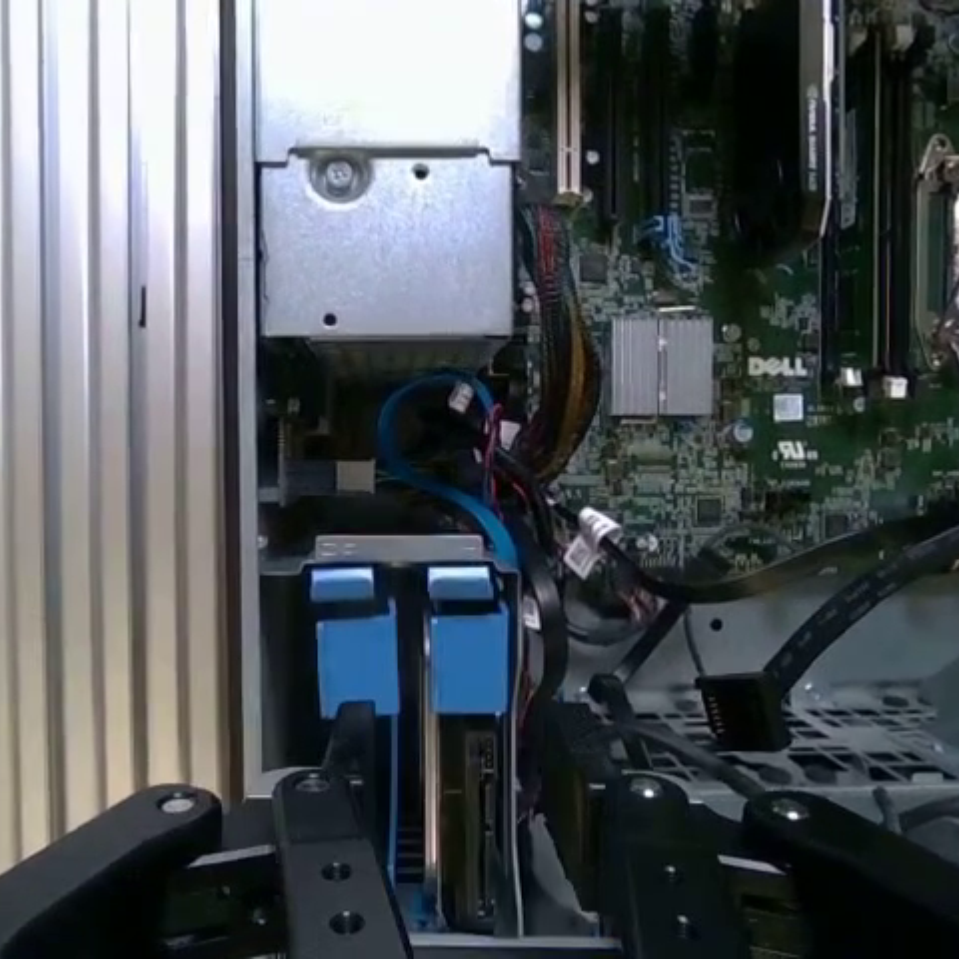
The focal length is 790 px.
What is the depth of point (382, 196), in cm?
19.4
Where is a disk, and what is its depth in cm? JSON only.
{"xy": [472, 790], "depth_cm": 21.4}
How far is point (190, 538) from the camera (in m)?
0.36
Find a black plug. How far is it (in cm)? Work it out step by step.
Location: (738, 710)
Edges: (740, 675), (746, 750)
Span in the image = sqrt((746 - 740)^2 + (750 - 675)^2) = 75 px
Actual span: about 1.5 cm
Distance from the camera = focal length * actual span / span in the image = 790 * 1.5 / 75 = 15.8 cm
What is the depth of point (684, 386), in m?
0.33
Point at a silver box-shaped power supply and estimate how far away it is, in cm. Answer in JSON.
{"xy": [388, 240], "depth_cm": 19.4}
